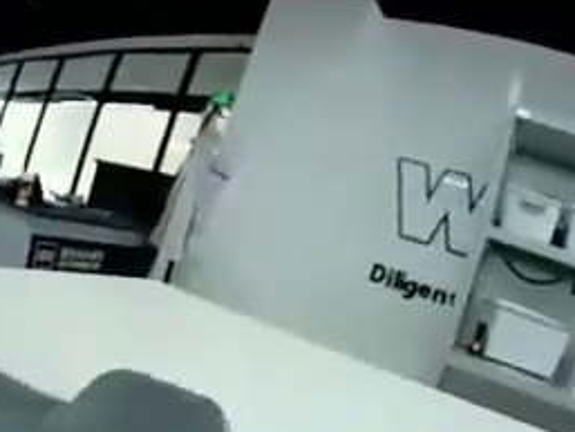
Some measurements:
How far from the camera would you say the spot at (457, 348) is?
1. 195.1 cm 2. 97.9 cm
1
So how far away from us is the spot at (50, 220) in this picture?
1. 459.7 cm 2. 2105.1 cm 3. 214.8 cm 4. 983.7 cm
3
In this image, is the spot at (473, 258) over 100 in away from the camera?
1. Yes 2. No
2
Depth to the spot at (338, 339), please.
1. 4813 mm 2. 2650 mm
2
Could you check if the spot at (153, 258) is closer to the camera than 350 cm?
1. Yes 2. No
1
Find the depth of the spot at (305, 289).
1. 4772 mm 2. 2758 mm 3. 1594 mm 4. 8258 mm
2
